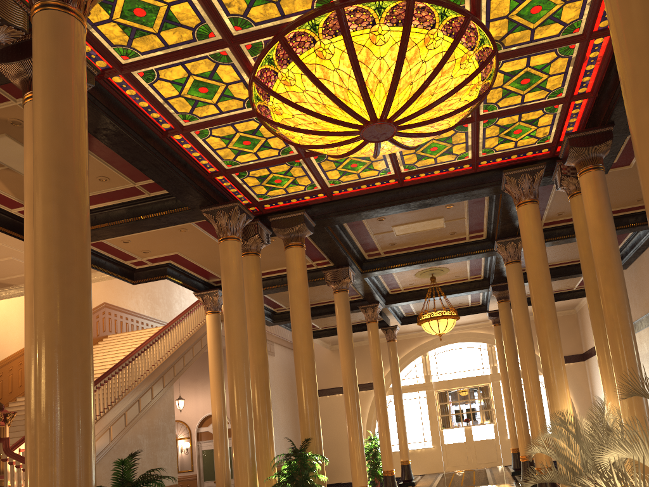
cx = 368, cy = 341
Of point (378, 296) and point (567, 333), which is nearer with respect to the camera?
point (378, 296)

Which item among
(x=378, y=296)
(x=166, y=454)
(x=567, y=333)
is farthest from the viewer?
(x=567, y=333)

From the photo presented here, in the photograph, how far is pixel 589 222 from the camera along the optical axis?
7831mm

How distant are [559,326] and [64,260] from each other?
23043 mm

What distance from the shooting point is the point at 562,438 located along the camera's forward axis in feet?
26.9

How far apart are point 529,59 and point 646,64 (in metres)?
3.88

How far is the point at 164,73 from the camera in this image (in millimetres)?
6048

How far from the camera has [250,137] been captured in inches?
295

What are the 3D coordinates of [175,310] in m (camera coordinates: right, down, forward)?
(-8.13, -1.32, 23.21)

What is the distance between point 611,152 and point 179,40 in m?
6.47

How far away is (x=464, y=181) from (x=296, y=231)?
2991mm

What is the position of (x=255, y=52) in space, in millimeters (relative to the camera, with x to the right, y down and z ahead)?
(-1241, -3090, 5885)

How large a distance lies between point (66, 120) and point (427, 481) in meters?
18.8

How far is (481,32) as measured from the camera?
230 inches

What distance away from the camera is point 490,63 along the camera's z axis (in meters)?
6.31

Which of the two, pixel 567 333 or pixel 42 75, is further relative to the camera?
pixel 567 333

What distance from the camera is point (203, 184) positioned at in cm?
839

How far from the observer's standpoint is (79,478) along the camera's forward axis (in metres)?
3.51

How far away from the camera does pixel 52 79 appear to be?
12.8ft

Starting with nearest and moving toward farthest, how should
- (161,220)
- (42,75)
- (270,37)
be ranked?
(42,75) < (270,37) < (161,220)

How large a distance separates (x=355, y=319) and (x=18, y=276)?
10987 mm

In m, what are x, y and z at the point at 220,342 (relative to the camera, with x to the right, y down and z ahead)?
(-3.55, 0.01, 13.31)

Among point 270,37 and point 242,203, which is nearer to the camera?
point 270,37
